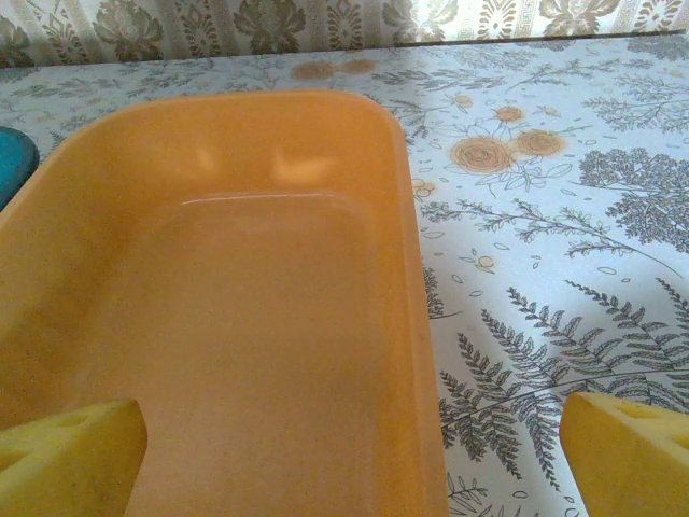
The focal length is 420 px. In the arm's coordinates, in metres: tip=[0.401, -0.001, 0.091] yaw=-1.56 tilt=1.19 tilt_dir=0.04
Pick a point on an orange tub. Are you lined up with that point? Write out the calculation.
Orange tub: pixel (211, 264)
Where the gripper would land if it went straight down: (366, 500)
Gap right in the picture ≈ -0.078 m
Gap up in the picture ≈ 0.114 m
Picture right, in the arm's axes = (cos(yaw), sin(yaw)) = (cos(-1.56), sin(-1.56)) = (0.011, -1.000)
Picture up, in the arm's axes = (-sin(yaw), cos(yaw)) = (1.000, 0.011)
Move = gap right · picture right + gap up · picture up = -0.078 · (0.011, -1.000) + 0.114 · (1.000, 0.011) = (0.113, 0.079) m
Goal = tip + move = (0.401, -0.001) + (0.113, 0.079) = (0.514, 0.078) m
Length of the move = √(0.113² + 0.079²) = 0.138 m
Lined up (within 0.02 m)? 0.138 ≥ 0.02, so no
